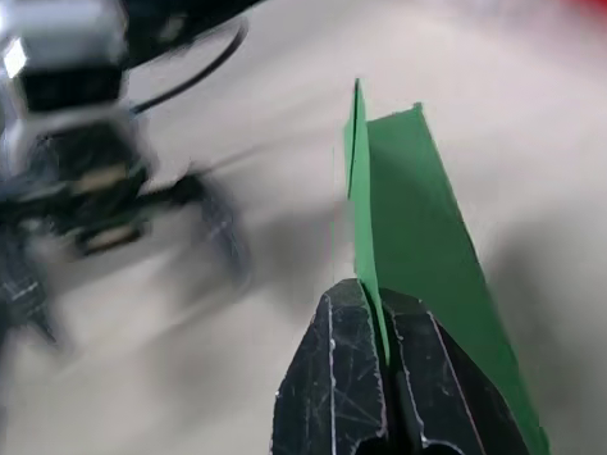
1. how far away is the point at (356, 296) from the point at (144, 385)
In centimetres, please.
17.5
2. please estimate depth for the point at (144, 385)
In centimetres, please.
22.4
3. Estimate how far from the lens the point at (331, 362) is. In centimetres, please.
6.6
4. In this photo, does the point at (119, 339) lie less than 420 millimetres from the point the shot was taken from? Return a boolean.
True
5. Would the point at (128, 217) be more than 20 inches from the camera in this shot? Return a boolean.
False
